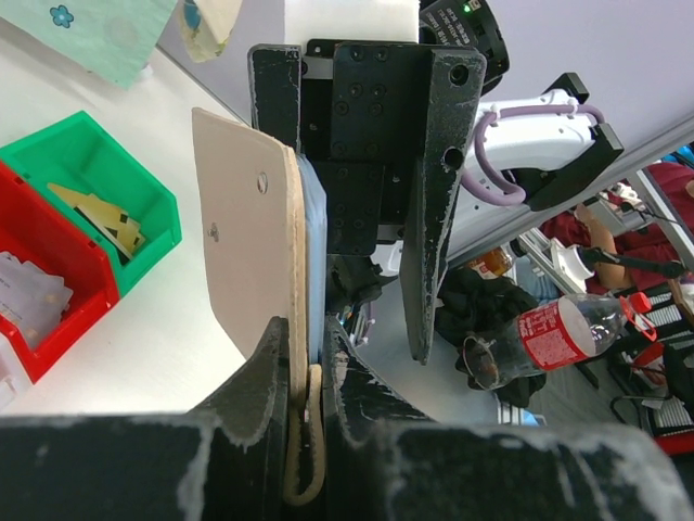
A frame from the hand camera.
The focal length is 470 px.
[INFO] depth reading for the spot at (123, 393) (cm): 47.6
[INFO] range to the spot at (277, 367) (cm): 9.6
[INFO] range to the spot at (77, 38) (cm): 53.4
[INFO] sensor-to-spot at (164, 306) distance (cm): 55.5
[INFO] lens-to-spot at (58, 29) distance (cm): 52.4
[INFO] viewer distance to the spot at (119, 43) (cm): 54.2
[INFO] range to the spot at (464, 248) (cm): 100.5
